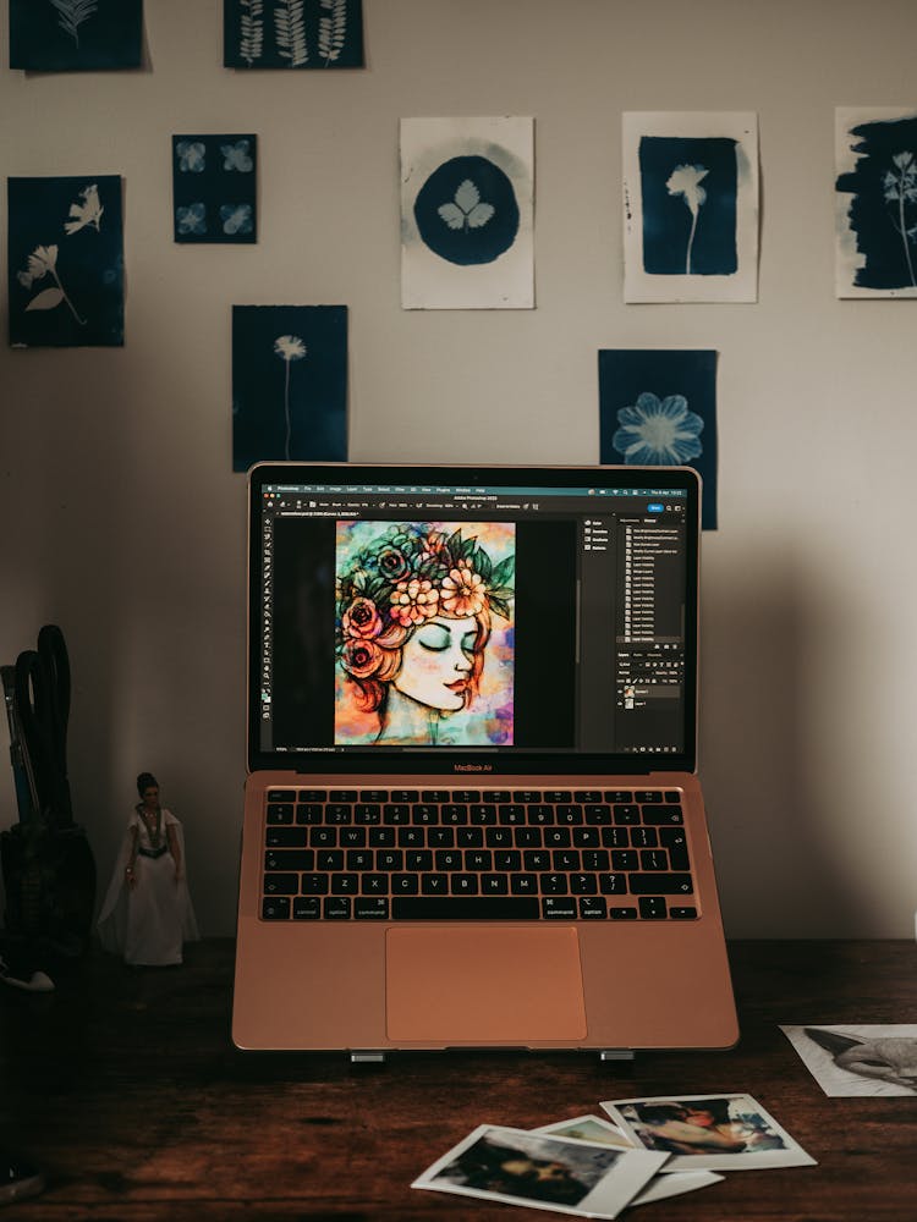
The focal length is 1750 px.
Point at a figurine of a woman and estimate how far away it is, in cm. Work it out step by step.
Pixel: (149, 887)
Endpoints: (147, 965), (152, 775)
Size in the image = sqrt((152 - 147)**2 + (965 - 775)**2) = 190 px
True size ~ 13.2 cm
Distance from the camera = focal length * true size / size in the image = 1750 * 13.2 / 190 = 121.6 cm
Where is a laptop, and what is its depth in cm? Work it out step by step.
Pixel: (477, 766)
Endpoints: (462, 468), (487, 1045)
Size in the image = sqrt((487 - 462)**2 + (1045 - 468)**2) = 578 px
True size ~ 38.1 cm
Distance from the camera = focal length * true size / size in the image = 1750 * 38.1 / 578 = 115.4 cm
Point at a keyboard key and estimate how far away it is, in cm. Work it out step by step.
Pixel: (465, 908)
Endpoints: (391, 908), (539, 908)
Size in the image = 539 - 391 = 148 px
True size ~ 9.2 cm
Distance from the camera = focal length * true size / size in the image = 1750 * 9.2 / 148 = 108.8 cm
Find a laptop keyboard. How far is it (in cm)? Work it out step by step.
Pixel: (475, 854)
Endpoints: (265, 854), (687, 854)
Size in the image = 687 - 265 = 422 px
True size ~ 26.7 cm
Distance from the camera = focal length * true size / size in the image = 1750 * 26.7 / 422 = 110.7 cm
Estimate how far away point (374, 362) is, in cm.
128.5
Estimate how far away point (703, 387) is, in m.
1.28
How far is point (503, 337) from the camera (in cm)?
128.4
